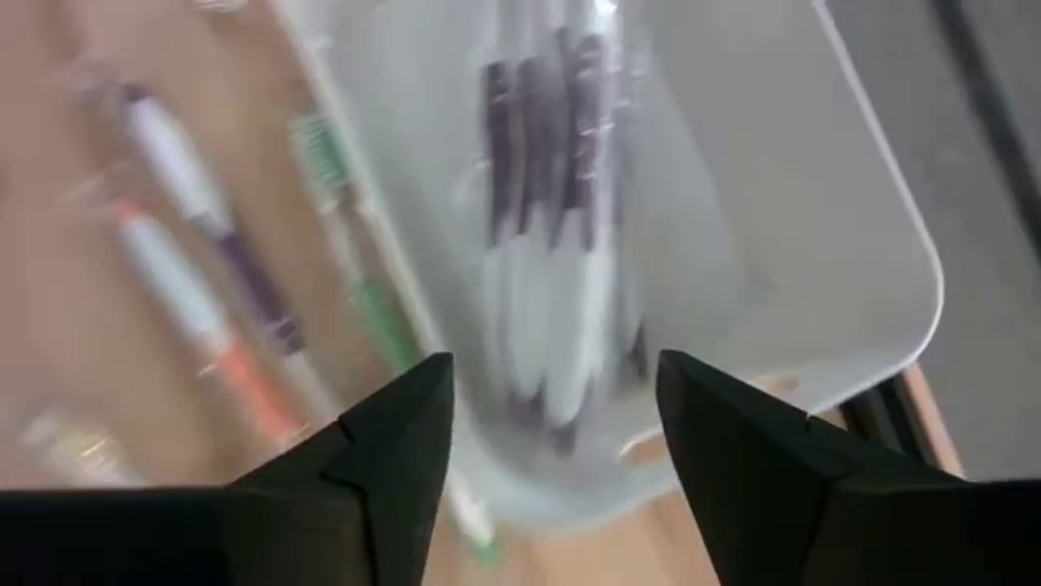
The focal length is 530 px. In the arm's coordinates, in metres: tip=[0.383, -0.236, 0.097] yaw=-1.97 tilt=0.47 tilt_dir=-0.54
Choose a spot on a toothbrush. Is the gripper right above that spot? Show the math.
Toothbrush: at (168, 274)
Going straight down, the gripper lands at: (539, 368)
Offset right in the image ≈ -0.133 m
Offset up in the image ≈ 0.033 m
Image right, in the arm's axes = (cos(yaw), sin(yaw)) = (cos(-1.97), sin(-1.97)) = (-0.389, -0.921)
Image up, in the arm's axes = (-sin(yaw), cos(yaw)) = (0.921, -0.389)
Move = offset right × image right + offset up × image up = -0.133 × (-0.389, -0.921) + 0.033 × (0.921, -0.389) = (0.082, 0.110) m
Goal = tip + move = (0.383, -0.236) + (0.082, 0.110) = (0.465, -0.126) m
Distance to move = √(0.082² + 0.110²) = 0.137 m
Lined up (within 0.02 m)? 0.137 ≥ 0.02, so no
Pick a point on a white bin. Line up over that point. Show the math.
White bin: at (753, 230)
Going straight down, the gripper lands at: (539, 368)
Offset right in the image ≈ 0.084 m
Offset up in the image ≈ 0.050 m
Image right, in the arm's axes = (cos(yaw), sin(yaw)) = (cos(-1.97), sin(-1.97)) = (-0.389, -0.921)
Image up, in the arm's axes = (-sin(yaw), cos(yaw)) = (0.921, -0.389)
Move = offset right × image right + offset up × image up = 0.084 × (-0.389, -0.921) + 0.050 × (0.921, -0.389) = (0.013, -0.097) m
Goal = tip + move = (0.383, -0.236) + (0.013, -0.097) = (0.396, -0.333) m
Distance to move = √(0.013² + (-0.097)²) = 0.098 m
Lined up to begin with (within 0.02 m)? 0.098 ≥ 0.02, so no
